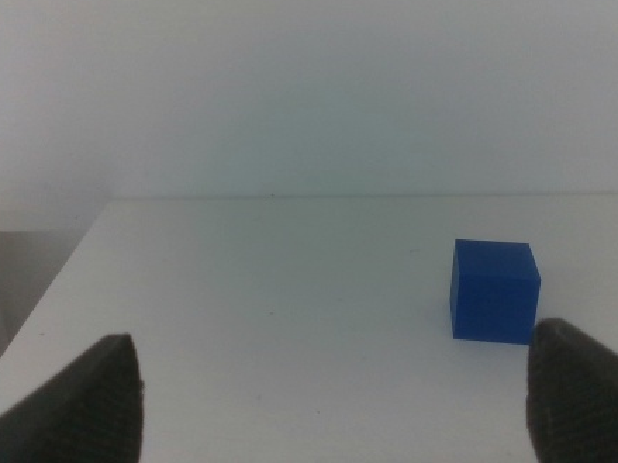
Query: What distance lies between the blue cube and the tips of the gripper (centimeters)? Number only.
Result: 30.7
